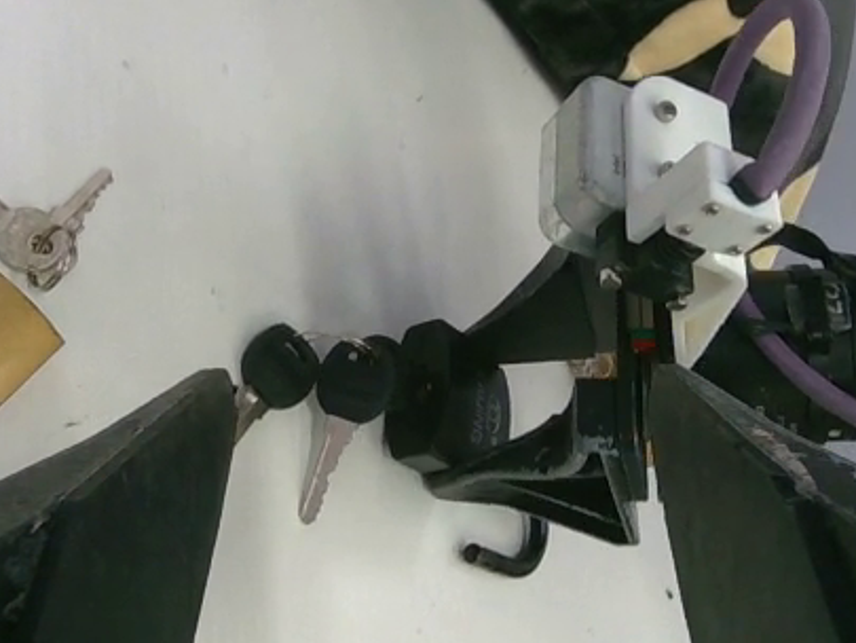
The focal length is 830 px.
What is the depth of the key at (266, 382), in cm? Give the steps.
Actual size ≈ 2.3 cm
Opposite edges: (246, 349), (282, 408)
Size in pixels = √((282 − 246)² + (408 − 349)²) = 69 px
Depth = focal length × actual size ÷ size in pixels = 830 × 2.3 ÷ 69 = 27.7 cm
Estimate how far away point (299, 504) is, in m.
0.274
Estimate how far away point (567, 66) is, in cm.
50.9
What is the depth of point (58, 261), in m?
0.230
